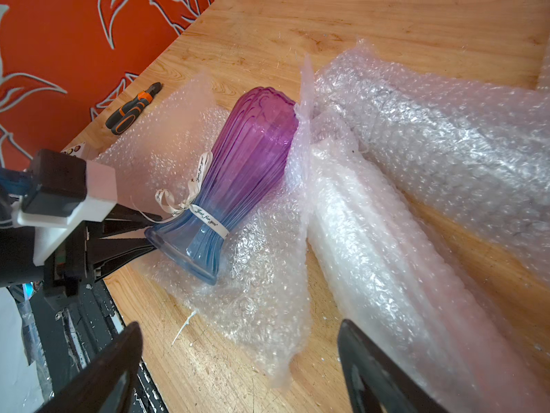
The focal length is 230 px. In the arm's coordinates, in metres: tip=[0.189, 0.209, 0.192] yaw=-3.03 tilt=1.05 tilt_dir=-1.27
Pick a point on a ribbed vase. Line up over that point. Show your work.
Ribbed vase: at (240, 186)
Where the gripper would land: (297, 347)
Gap right in the image ≈ -0.035 m
Gap up in the image ≈ 0.141 m
Image right, in the arm's axes = (cos(yaw), sin(yaw)) = (cos(-3.03), sin(-3.03)) = (-0.994, -0.111)
Image up, in the arm's axes = (-sin(yaw), cos(yaw)) = (0.111, -0.994)
Move = gap right × image right + gap up × image up = -0.035 × (-0.994, -0.111) + 0.141 × (0.111, -0.994) = (0.050, -0.136) m
Target = tip + move = (0.189, 0.209) + (0.050, -0.136) = (0.239, 0.073) m
Length of the move = √(0.050² + (-0.136)²) = 0.145 m
Lined up before moving (within 0.02 m)? 0.145 ≥ 0.02, so no
